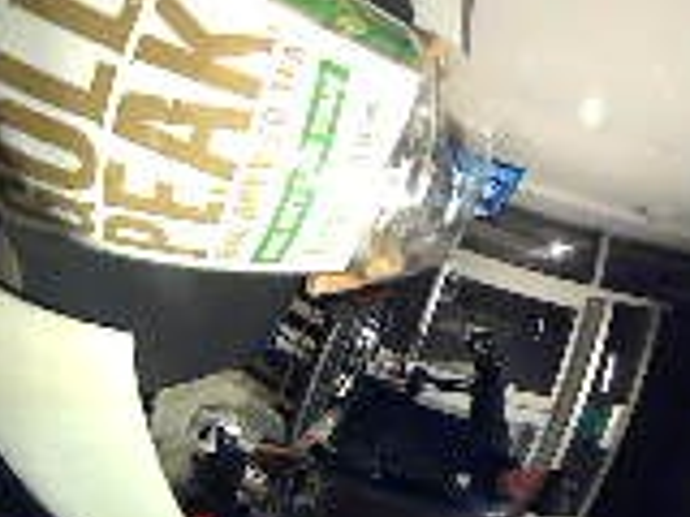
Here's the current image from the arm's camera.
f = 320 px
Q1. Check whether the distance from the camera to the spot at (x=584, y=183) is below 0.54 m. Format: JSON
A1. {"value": false}

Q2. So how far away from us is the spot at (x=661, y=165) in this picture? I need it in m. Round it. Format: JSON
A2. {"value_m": 0.9}

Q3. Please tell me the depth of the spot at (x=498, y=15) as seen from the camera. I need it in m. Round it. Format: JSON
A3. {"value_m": 0.6}

